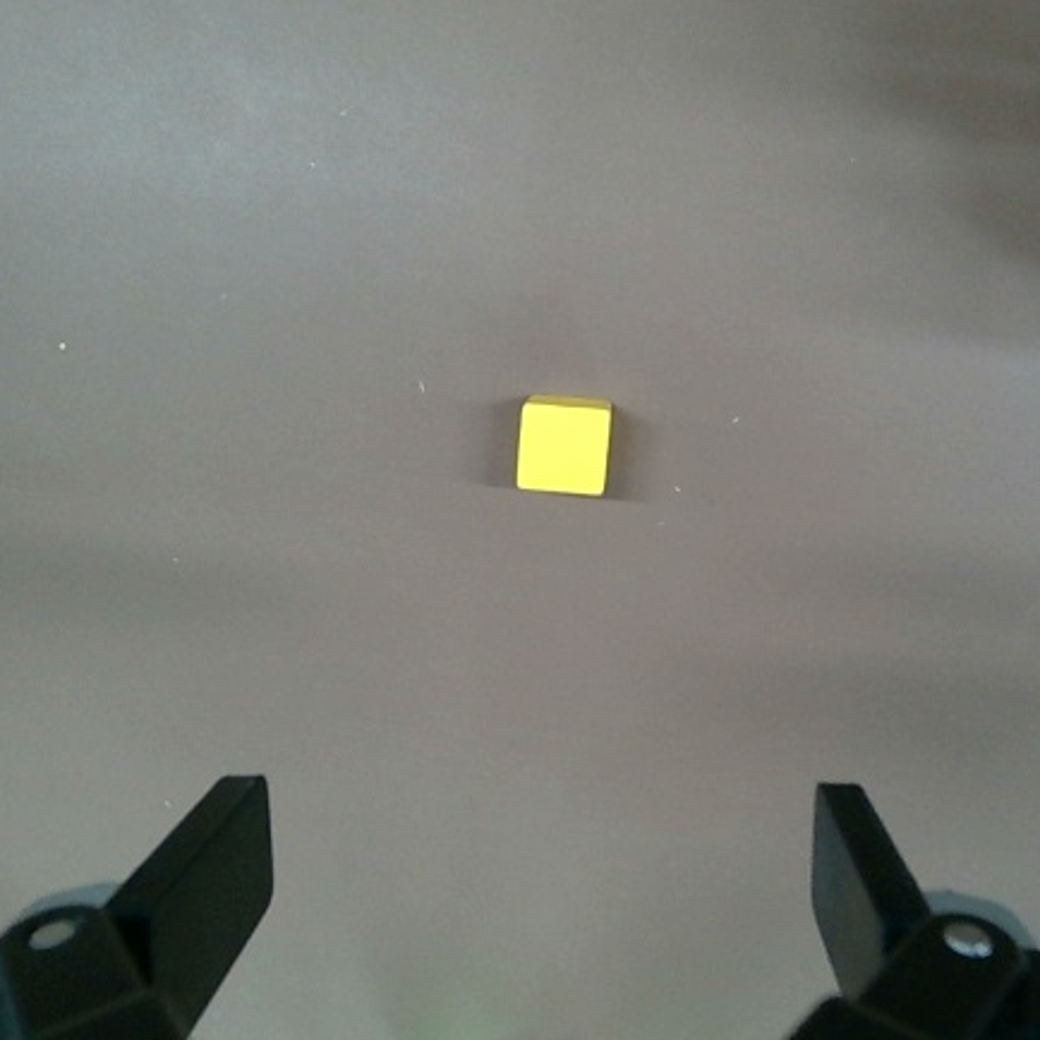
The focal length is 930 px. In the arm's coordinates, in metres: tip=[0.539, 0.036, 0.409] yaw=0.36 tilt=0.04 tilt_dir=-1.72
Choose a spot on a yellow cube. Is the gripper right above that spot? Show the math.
Yellow cube: pixel (566, 430)
Spot straight below the gripper: (600, 475)
Error right in the image ≈ -0.018 m
Error up in the image ≈ 0.026 m
Image right, in the arm's axes = (cos(yaw), sin(yaw)) = (cos(0.36), sin(0.36)) = (0.936, 0.352)
Image up, in the arm's axes = (-sin(yaw), cos(yaw)) = (-0.352, 0.936)
Move = error right * image right + error up * image up = -0.018 * (0.936, 0.352) + 0.026 * (-0.352, 0.936) = (-0.026, 0.018) m
New position = tip + move = (0.539, 0.036) + (-0.026, 0.018) = (0.513, 0.054) m
Length of the move = sqrt((-0.026)^2 + 0.018^2) = 0.032 m
Lined up (within 0.02 m)? 0.032 >= 0.02, so no
